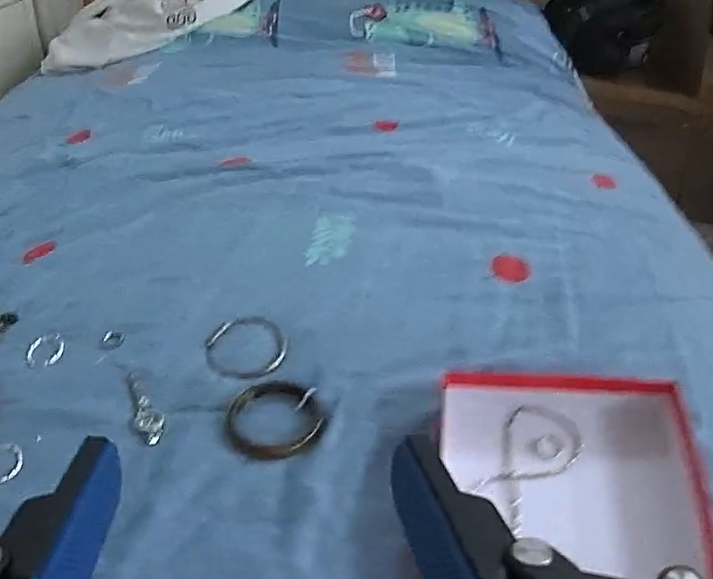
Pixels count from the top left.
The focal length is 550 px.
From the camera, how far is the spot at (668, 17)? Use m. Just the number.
1.437
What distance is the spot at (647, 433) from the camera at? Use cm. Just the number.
40.3
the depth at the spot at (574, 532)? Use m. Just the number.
0.343
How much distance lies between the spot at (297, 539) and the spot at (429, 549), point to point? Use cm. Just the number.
27.5
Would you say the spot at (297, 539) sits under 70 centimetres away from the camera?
Yep.
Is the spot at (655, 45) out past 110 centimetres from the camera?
Yep.
